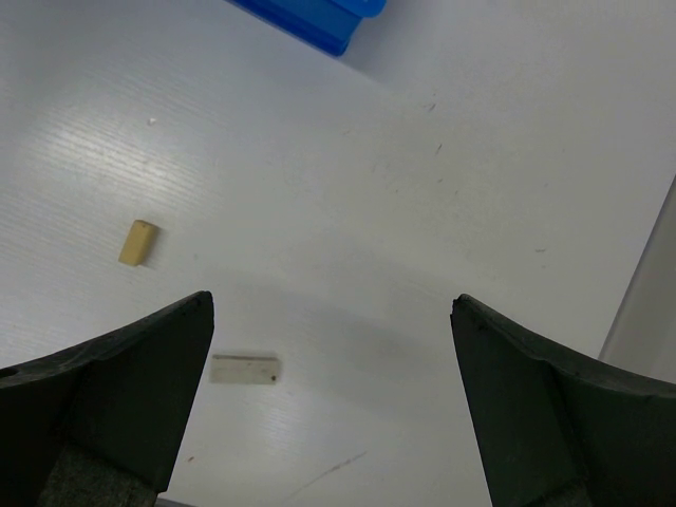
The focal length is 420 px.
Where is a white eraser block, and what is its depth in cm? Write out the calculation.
Location: (245, 370)
Edges: (210, 369), (280, 370)
Size in the image = √((280 − 210)² + (370 − 369)²) = 70 px
Real size ≈ 5.6 cm
Depth = focal length × real size / size in the image = 420 × 5.6 / 70 = 33.6 cm
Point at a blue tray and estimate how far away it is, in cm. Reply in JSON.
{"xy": [318, 16], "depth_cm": 29.5}
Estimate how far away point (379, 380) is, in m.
0.380
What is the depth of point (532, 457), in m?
0.084
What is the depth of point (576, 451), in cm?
6.8
